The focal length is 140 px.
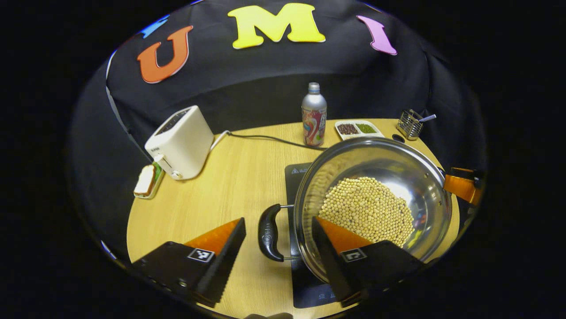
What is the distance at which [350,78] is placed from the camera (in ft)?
1.21

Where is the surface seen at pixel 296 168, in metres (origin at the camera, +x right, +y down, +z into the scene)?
(0.028, 0.014, 0.272)

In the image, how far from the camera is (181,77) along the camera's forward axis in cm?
31.5

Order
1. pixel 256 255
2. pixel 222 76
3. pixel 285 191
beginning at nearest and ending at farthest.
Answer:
pixel 256 255, pixel 285 191, pixel 222 76

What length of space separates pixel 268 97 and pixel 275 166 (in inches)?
11.56

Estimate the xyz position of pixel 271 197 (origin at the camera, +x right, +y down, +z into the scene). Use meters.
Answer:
(-0.018, 0.070, 0.236)

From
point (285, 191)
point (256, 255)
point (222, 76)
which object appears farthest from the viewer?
point (222, 76)

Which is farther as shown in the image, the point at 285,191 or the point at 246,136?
the point at 246,136

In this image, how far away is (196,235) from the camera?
0.18 meters

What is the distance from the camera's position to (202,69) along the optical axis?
0.32 meters

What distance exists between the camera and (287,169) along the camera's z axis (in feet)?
0.90

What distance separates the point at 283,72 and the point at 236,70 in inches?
5.92

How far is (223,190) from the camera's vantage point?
254 mm

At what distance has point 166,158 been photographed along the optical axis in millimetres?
217

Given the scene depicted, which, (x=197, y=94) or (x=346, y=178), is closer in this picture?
(x=346, y=178)

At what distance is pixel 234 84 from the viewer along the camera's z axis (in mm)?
382

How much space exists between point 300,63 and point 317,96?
0.23m

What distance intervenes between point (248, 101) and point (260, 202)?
381mm

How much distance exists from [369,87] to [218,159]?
57.9cm

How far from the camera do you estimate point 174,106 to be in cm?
40.1

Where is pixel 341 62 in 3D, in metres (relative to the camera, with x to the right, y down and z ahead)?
(0.192, -0.367, 0.321)

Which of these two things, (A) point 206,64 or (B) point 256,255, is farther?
(A) point 206,64

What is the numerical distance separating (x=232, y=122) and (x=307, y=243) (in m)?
0.50
